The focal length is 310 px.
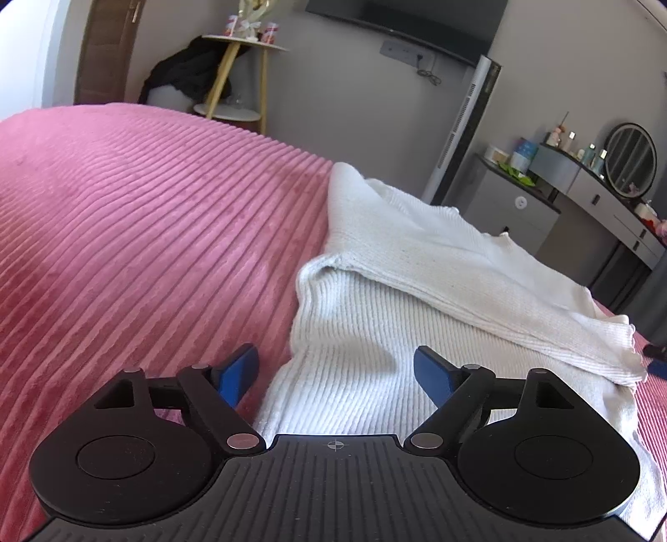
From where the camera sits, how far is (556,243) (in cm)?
150.0

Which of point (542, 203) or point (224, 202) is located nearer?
point (224, 202)

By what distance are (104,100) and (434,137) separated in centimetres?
255.0

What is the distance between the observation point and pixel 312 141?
1.708 meters

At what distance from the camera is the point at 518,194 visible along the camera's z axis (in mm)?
1102

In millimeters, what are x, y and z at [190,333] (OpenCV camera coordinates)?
(-73, 30, 148)

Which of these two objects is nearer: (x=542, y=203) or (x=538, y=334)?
(x=538, y=334)

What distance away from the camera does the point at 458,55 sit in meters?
1.159

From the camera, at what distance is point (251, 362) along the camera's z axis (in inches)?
5.17

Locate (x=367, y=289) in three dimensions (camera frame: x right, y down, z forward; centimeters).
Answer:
(2.3, 0.9, 20.8)

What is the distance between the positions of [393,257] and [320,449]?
0.608 ft

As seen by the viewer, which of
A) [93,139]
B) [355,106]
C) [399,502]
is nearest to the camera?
[399,502]

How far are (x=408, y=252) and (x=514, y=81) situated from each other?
1573 millimetres

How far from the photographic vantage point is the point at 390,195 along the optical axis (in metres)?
0.336

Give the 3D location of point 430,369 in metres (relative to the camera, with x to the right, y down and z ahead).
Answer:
(0.040, 0.039, 0.122)

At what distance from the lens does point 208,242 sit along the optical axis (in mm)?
206

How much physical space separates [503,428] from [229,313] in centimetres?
14.7

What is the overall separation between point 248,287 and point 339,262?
62 millimetres

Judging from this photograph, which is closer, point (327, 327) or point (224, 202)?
point (327, 327)

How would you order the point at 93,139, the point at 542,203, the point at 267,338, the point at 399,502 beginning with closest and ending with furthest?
the point at 399,502
the point at 267,338
the point at 93,139
the point at 542,203

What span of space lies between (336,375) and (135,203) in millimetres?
205

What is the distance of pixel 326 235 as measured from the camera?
256 mm

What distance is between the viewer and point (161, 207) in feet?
0.724
